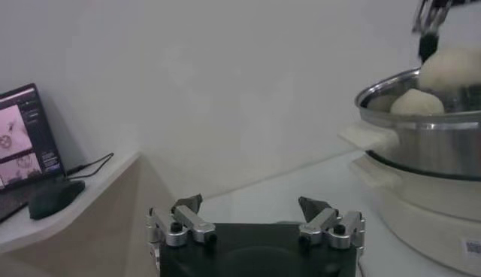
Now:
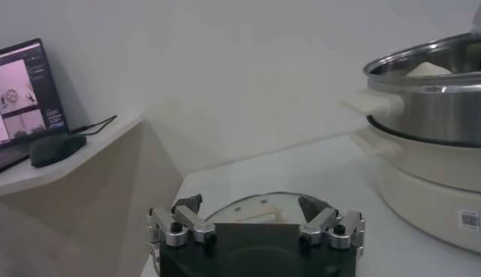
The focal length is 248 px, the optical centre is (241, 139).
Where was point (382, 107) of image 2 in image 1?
[379, 142]
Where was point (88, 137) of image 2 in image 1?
[86, 180]
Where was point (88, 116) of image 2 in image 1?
[84, 154]
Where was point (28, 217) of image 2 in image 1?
[22, 264]
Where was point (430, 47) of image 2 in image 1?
[414, 73]
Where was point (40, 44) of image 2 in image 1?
[34, 89]
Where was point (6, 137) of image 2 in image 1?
[0, 184]
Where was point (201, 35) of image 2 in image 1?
[193, 69]
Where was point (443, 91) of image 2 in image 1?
[432, 128]
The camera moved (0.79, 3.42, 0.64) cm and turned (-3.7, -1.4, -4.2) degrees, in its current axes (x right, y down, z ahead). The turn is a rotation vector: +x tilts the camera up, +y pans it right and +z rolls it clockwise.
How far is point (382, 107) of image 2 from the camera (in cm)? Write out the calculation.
Match in image 1: (379, 142)
Lens distortion: small
With the camera's turn undone = (379, 142) rotated by (3.7, 1.4, 4.2) degrees = (387, 136)
Disparity in y = 136 − 107 = 29 px
Pixels from centre = 136 − 139 = -3 px
Depth = (focal length × move down − pixels from centre × move ahead) ÷ disparity = (248 × 3.42 − (-3) × 0.64) ÷ 29 = (848.16 − (-1.92)) ÷ 29 = 850.08 ÷ 29 = 29.3 cm
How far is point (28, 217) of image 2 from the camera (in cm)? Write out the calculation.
Match in image 1: (22, 264)
Lens distortion: small
With the camera's turn undone = (22, 264) rotated by (3.7, 1.4, 4.2) degrees = (31, 227)
Disparity in y = 227 − 217 = 10 px
Pixels from centre = 227 − 139 = 88 px
Depth = (focal length × move down − pixels from centre × move ahead) ÷ disparity = (248 × 3.42 − 88 × 0.64) ÷ 10 = (848.16 − 56.32) ÷ 10 = 791.84 ÷ 10 = 79.2 cm
